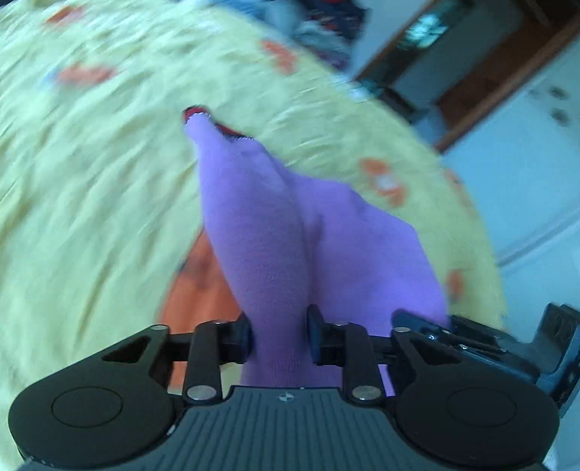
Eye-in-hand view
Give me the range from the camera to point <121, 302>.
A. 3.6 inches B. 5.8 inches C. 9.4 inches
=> B
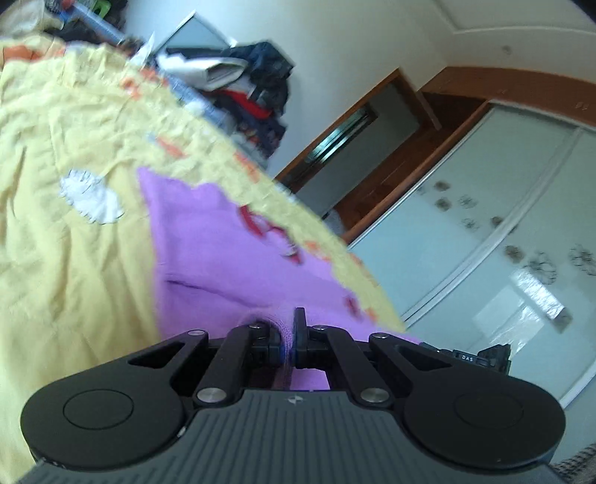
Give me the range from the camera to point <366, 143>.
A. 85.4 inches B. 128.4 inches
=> B
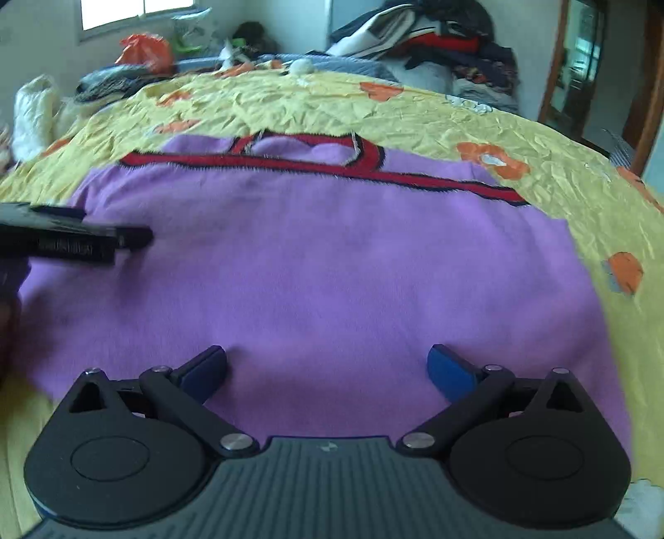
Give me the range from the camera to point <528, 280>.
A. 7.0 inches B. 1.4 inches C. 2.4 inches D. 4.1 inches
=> A
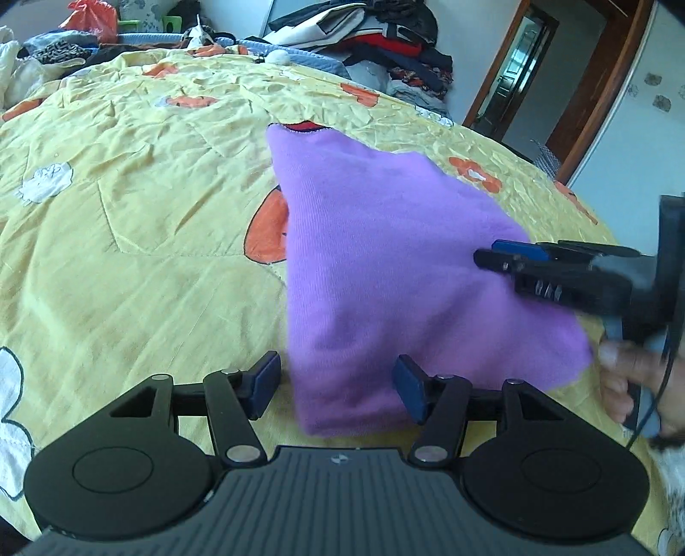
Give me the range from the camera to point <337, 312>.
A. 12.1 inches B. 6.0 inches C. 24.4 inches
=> B
